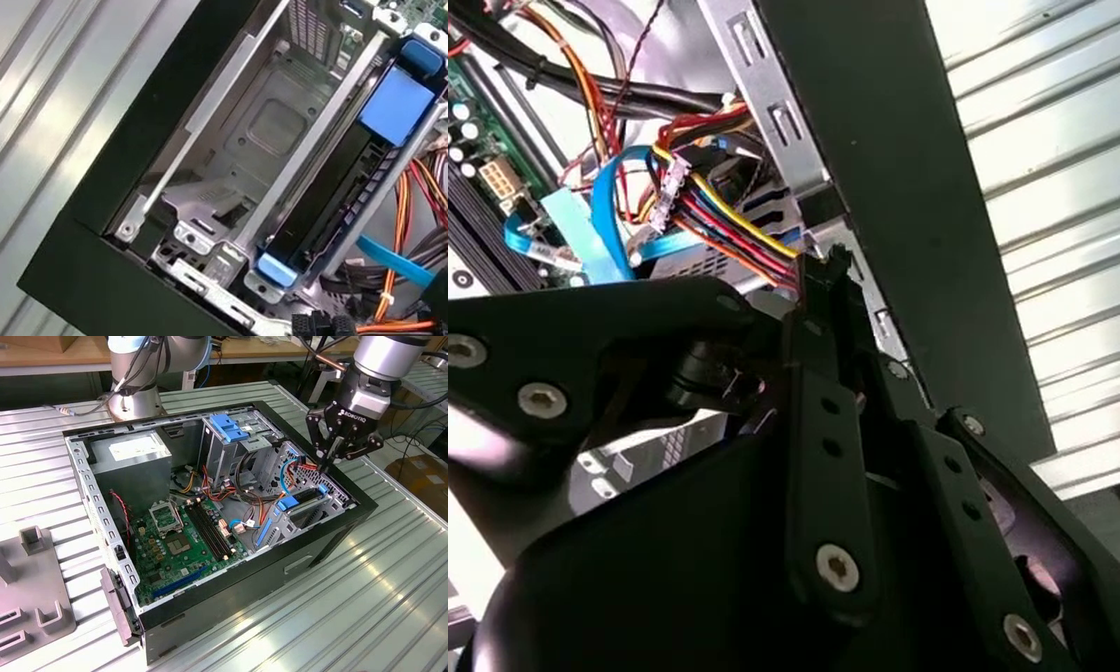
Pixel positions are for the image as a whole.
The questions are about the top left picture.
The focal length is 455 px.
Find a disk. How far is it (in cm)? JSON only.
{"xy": [328, 205], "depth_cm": 19.0}
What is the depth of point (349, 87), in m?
0.189
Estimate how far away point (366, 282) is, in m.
0.272
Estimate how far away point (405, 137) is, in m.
0.189
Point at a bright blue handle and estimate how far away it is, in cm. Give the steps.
Position in the image: (397, 102)
Edges: (377, 134), (414, 80)
Apparent size = sqrt((414 - 377)^2 + (134 - 80)^2) = 65 px
Real size: about 2.7 cm
Depth = focal length * real size / apparent size = 455 * 2.7 / 65 = 18.9 cm
